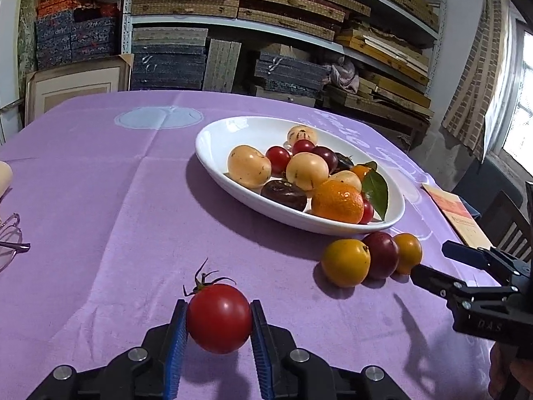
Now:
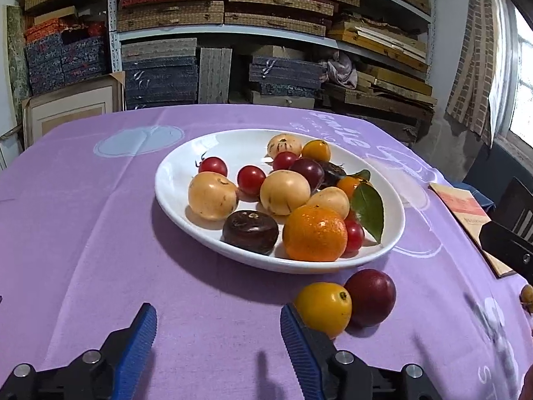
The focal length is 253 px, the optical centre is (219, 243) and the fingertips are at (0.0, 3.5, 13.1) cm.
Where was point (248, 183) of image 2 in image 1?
[275, 161]
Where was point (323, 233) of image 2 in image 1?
[348, 200]
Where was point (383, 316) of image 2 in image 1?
[391, 272]
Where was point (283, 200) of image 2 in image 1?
[308, 176]
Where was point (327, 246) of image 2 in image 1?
[351, 212]
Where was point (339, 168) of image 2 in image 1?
[348, 159]
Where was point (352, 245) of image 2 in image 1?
[364, 217]
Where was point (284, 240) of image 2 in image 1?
[313, 206]
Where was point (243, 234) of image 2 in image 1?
[281, 198]
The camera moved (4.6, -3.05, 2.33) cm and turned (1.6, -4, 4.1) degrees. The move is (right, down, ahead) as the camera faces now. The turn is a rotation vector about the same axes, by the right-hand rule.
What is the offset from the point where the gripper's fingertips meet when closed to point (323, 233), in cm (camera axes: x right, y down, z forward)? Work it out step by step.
Match in image 1: (348, 200)
Lens distortion: too large to triangulate
Depth by eye ≈ 15.8 cm
Right of the camera ≈ 6.8 cm
Down from the camera ≈ -0.7 cm
From the fingertips = (right, down, depth) - fingertips = (6.8, -0.7, 15.8) - (0.0, 3.5, 13.1) = (6.8, -4.2, 2.7) cm
Between the fingers? no
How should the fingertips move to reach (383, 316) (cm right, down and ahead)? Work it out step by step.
Match in image 1: (391, 272)
Lens distortion: too large to triangulate
Depth by eye ≈ 14.0 cm
Right of the camera ≈ 11.0 cm
Down from the camera ≈ 5.0 cm
From the fingertips = (right, down, depth) - fingertips = (11.0, 5.0, 14.0) - (0.0, 3.5, 13.1) = (11.0, 1.5, 0.9) cm
Between the fingers? no
